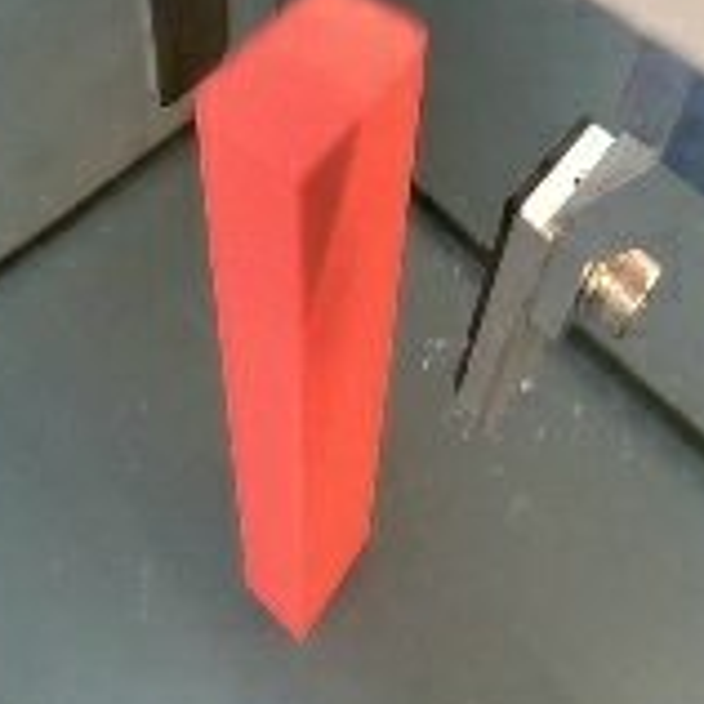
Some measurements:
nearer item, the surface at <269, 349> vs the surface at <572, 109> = The surface at <269, 349>
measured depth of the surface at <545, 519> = 259 mm
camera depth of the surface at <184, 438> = 264 mm
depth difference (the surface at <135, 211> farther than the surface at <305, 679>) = 95 mm
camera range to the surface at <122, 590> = 234 mm
